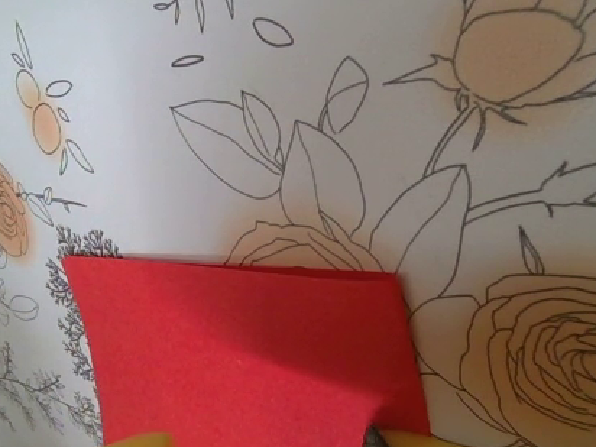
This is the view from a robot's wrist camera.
the paper at pixel x=252, y=356 depth from viewpoint: 4.1 inches
depth of pixel x=579, y=185: 2.5 inches
dist the paper at pixel x=252, y=356 to pixel x=453, y=327: 1.6 inches
direct distance pixel x=469, y=391–pixel x=22, y=51: 4.5 inches
measured depth of pixel x=22, y=51: 4.9 inches
camera-to-pixel x=453, y=327 distance: 3.0 inches
